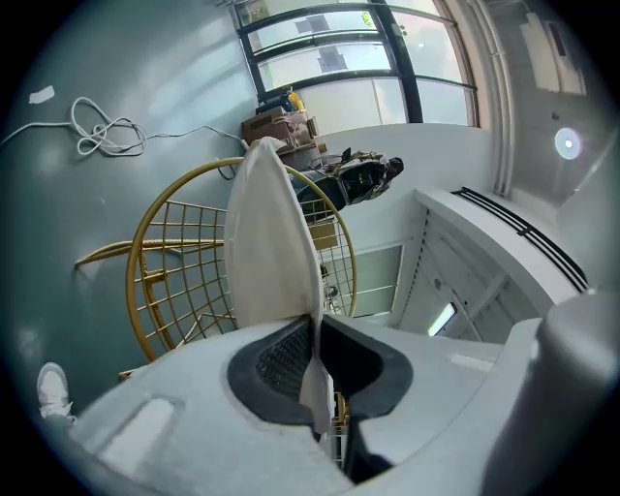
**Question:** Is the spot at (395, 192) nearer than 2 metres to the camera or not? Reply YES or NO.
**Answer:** NO.

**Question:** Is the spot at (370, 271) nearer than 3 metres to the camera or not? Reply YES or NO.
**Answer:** NO.

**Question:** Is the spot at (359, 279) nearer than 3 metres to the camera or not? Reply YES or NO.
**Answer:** NO.

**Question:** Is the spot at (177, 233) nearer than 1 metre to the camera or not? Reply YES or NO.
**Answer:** YES.

